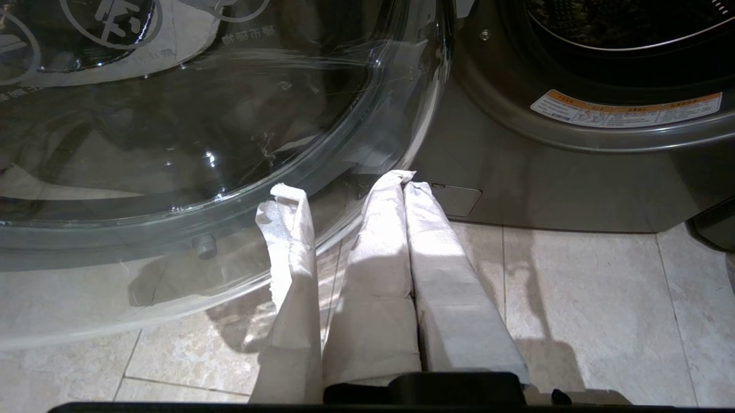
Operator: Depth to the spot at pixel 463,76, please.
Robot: 18.4 inches
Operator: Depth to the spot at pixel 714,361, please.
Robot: 26.7 inches
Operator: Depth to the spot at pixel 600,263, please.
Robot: 29.9 inches
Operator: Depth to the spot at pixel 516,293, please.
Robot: 28.7 inches
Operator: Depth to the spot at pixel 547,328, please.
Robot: 27.6 inches
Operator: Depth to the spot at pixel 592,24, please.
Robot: 20.3 inches
